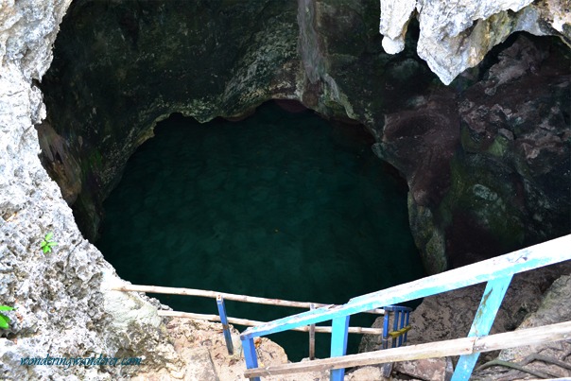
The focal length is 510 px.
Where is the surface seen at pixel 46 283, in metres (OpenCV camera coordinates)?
(-2.16, 0.84, 4.66)

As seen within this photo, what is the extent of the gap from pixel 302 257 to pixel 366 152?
138 inches

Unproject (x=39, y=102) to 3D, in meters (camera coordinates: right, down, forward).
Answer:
(-2.69, -0.96, 5.62)

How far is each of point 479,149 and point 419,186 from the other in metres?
1.58

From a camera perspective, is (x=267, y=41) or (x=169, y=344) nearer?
(x=169, y=344)

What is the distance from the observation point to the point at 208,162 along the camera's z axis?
12062mm

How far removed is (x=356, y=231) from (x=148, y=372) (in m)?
5.92

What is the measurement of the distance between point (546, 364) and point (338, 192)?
6867 millimetres

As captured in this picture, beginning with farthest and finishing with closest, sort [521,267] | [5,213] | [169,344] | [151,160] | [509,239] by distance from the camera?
[151,160] → [509,239] → [169,344] → [5,213] → [521,267]

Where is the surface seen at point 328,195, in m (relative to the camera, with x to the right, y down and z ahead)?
(0.95, 0.10, 11.30)

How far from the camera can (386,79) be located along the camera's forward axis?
10.5 m

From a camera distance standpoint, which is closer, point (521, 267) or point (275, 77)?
point (521, 267)

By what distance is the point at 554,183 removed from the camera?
768 cm

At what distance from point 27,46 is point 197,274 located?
5169 millimetres

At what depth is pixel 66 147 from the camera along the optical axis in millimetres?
9305

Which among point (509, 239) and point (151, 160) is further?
point (151, 160)

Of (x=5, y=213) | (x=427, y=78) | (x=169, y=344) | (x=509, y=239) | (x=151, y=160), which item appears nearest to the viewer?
(x=5, y=213)

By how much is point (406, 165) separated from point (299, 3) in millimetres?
4673

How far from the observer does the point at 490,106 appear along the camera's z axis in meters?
8.77

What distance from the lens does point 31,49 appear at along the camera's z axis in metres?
5.76

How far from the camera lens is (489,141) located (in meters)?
8.63

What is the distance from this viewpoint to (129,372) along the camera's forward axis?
5.34 meters

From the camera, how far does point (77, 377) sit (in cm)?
448
